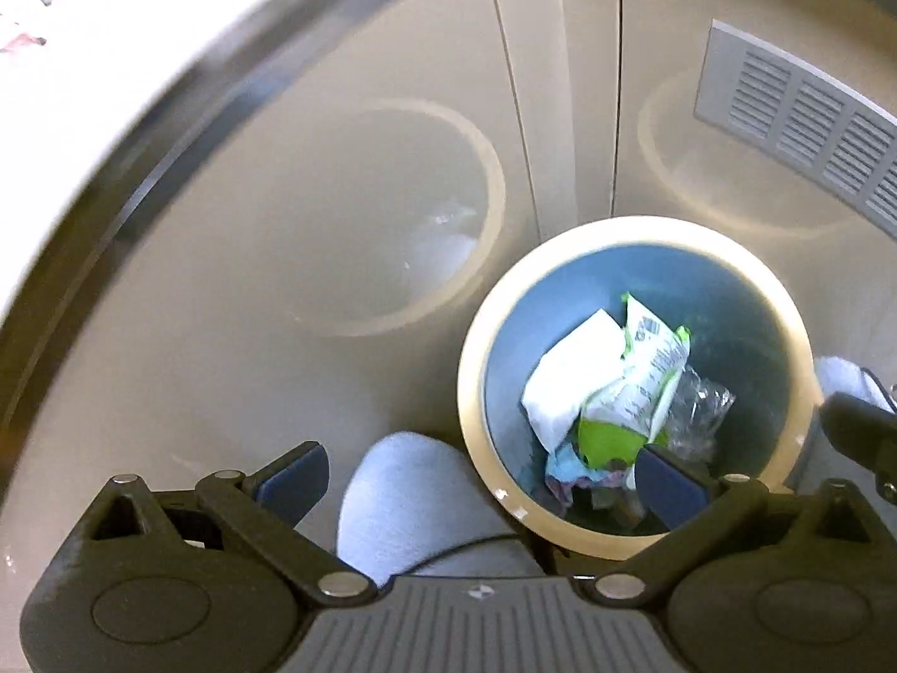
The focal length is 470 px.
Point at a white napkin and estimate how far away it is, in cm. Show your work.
Position in the image: (572, 374)
Edge pixels: (530, 423), (617, 324)
Apparent span = √((617 − 530)² + (423 − 324)²) = 132 px
True span ≈ 14.0 cm
Distance from the camera = focal length × true span / apparent span = 470 × 14.0 / 132 = 49.8 cm
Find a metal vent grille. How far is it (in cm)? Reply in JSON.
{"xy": [844, 146], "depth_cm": 22.9}
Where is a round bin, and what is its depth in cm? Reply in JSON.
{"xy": [635, 228], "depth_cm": 41.2}
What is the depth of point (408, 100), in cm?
21.9
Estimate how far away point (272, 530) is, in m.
0.071
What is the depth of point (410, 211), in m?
0.273
